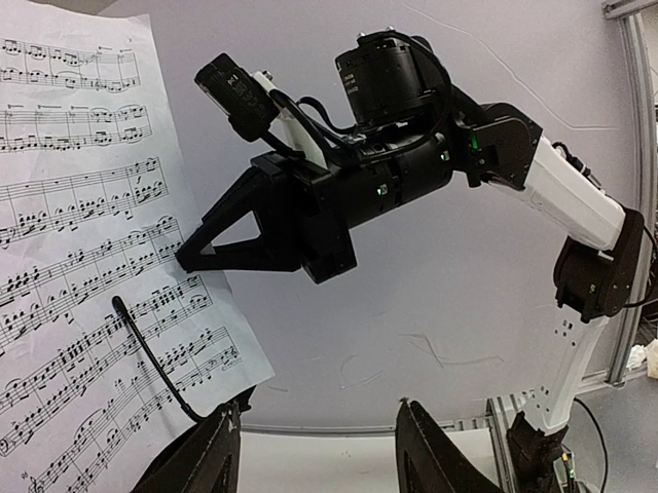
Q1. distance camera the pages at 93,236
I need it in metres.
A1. That's 0.173 metres.

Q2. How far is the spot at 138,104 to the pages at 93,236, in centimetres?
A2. The distance is about 9.9 centimetres.

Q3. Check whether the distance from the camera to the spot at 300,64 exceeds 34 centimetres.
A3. yep

